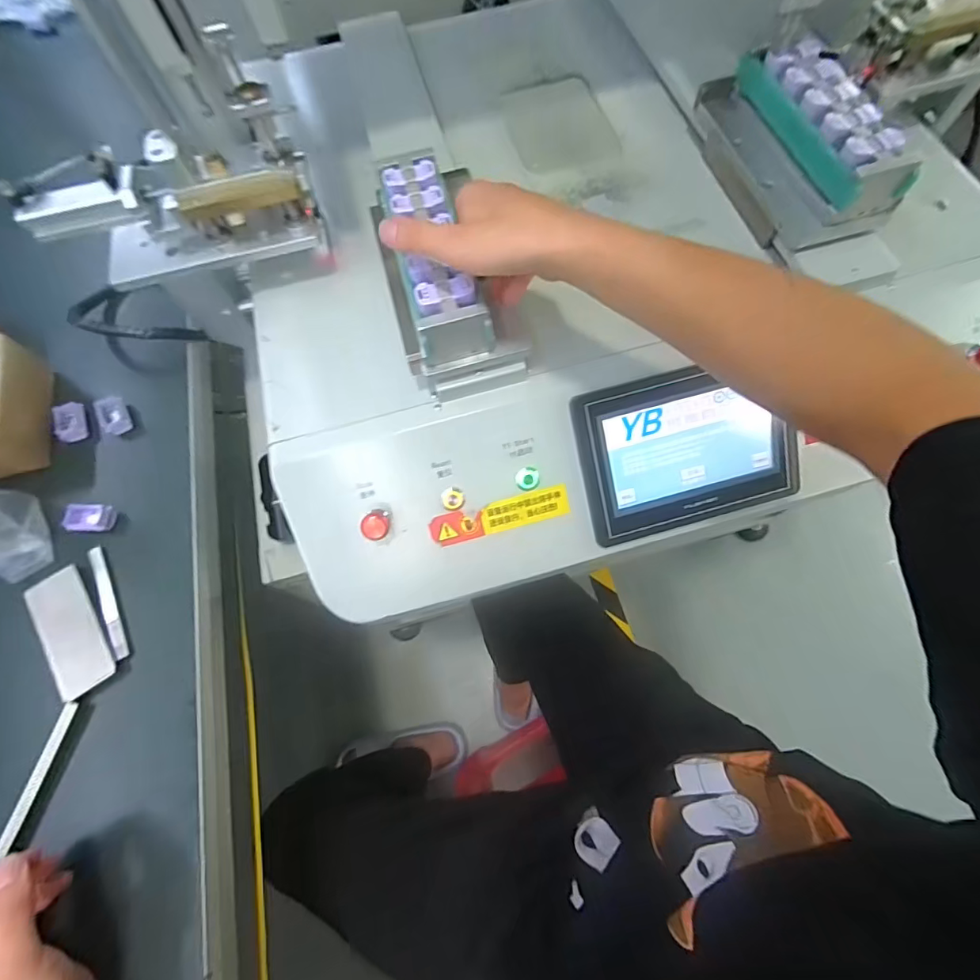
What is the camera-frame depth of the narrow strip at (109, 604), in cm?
41.5
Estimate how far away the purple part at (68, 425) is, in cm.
47.4
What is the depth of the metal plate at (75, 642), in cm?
40.2
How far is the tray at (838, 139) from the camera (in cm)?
41.9
